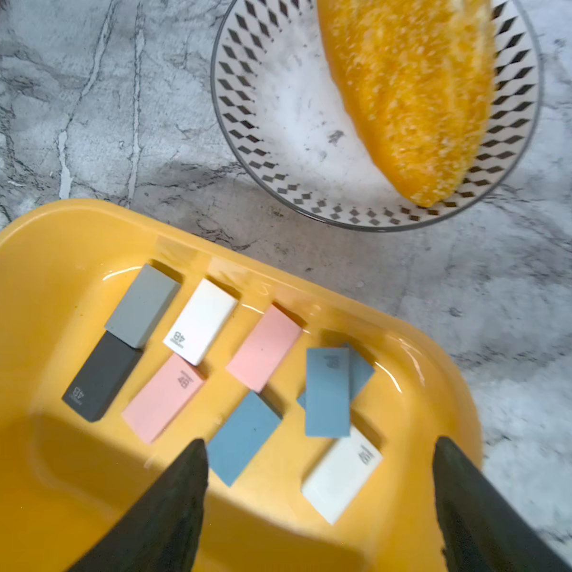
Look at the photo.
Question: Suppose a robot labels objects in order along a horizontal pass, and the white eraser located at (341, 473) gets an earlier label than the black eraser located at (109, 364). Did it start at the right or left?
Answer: right

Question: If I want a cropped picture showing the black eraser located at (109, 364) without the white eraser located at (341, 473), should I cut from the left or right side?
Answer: right

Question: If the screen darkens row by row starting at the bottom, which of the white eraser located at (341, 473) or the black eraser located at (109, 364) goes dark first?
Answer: the white eraser

